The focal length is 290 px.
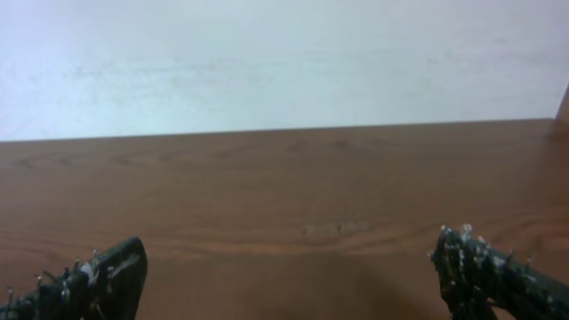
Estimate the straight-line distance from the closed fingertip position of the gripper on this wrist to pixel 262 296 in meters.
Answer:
0.21

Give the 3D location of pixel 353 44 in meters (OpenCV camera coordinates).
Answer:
(0.135, -0.215, 0.542)

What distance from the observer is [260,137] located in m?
0.60

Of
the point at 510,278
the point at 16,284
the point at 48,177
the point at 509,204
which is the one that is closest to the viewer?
the point at 510,278

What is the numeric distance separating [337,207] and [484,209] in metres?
0.19

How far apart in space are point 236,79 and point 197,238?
0.34 metres

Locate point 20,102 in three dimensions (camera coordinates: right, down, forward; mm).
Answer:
(-561, -120, 612)

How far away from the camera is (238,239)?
1.145 ft

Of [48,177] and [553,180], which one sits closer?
[553,180]

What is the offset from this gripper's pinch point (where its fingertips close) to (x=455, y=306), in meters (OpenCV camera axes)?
(0.051, 0.008, -0.011)

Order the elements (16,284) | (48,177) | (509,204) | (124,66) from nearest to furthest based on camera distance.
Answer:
(16,284) → (509,204) → (48,177) → (124,66)

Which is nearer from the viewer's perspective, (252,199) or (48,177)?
(252,199)

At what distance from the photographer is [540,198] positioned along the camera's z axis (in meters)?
0.39

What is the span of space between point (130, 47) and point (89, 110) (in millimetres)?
176

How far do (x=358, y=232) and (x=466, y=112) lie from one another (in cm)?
42.7

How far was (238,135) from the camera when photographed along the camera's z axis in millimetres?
610

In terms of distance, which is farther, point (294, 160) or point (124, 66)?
point (124, 66)

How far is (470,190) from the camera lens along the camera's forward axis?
407mm

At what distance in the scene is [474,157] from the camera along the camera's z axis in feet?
1.60

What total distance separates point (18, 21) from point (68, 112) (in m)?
0.18

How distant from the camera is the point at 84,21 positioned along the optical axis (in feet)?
1.75

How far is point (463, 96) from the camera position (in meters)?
0.58

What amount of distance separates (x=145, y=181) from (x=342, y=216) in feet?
1.05

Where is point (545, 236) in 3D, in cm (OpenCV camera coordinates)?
(30.2, 8.9, 32.8)

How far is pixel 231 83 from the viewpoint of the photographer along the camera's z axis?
22.85 inches

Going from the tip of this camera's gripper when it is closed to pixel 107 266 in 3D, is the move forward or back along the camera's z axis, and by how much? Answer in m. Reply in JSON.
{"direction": "back", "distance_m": 0.019}

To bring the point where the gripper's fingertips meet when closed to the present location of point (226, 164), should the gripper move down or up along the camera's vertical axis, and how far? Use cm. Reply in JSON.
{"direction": "up", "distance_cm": 2.6}
